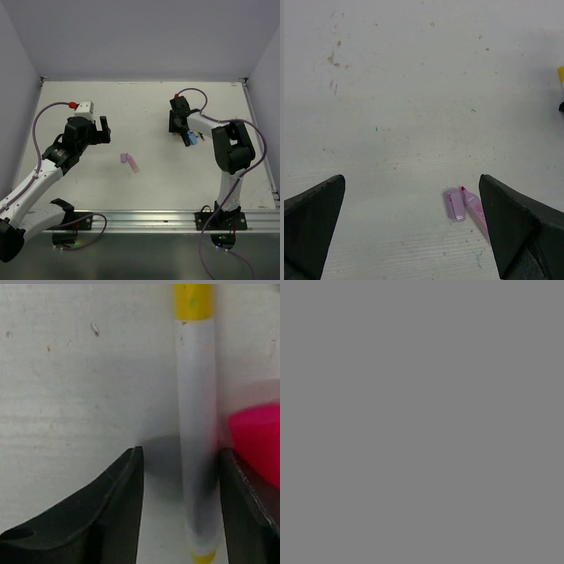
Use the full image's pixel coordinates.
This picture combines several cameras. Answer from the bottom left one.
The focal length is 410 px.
Question: Pixel (120, 530) and the pink cap seen at (278, 446): which of them is farther from the lens? Use a full sentence.
Answer: Of the pair pixel (120, 530) and the pink cap seen at (278, 446), the one farther out is the pink cap seen at (278, 446).

Question: is pixel (121, 514) closer than 0.18 m to the camera
Answer: yes

Question: Please tell me the depth of the thin white pen seen at (195, 363) as seen from the camera. [meters] Use a full sentence.
Answer: Seen from the camera, the thin white pen seen at (195, 363) lies at a depth of 0.127 m.

Question: Depth reading at pixel (97, 336) (meters)? Use a full sentence.
Answer: Pixel (97, 336) is at a depth of 0.139 m.

Question: Say whether pixel (170, 476) sits closer to the lens than pixel (187, 385) does.
Answer: no

